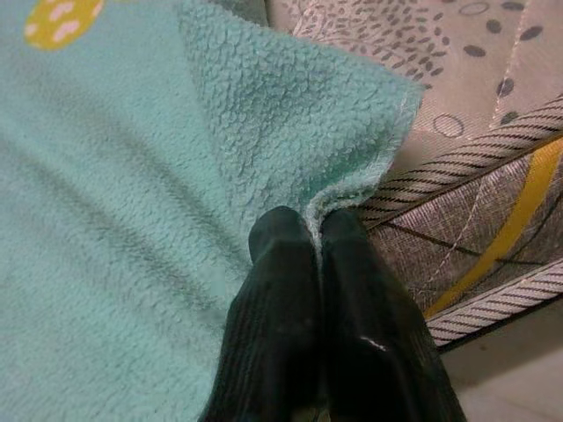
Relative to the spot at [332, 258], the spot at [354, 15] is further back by 8 centimetres.
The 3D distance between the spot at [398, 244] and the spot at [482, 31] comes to 9 centimetres.
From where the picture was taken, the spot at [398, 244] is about 10 centimetres away.
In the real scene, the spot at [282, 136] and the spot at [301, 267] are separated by 4 centimetres, point to point.
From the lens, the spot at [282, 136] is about 10 centimetres away.
